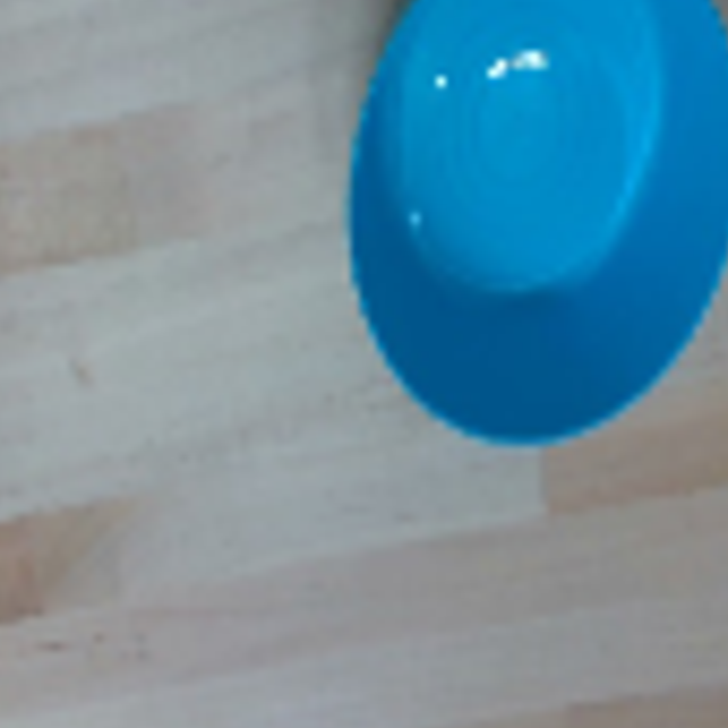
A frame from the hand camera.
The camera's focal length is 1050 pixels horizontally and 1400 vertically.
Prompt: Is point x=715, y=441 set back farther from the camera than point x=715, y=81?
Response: Yes.

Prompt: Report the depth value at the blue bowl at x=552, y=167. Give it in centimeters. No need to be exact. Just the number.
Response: 36

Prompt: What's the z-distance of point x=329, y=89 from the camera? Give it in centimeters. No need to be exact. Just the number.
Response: 34

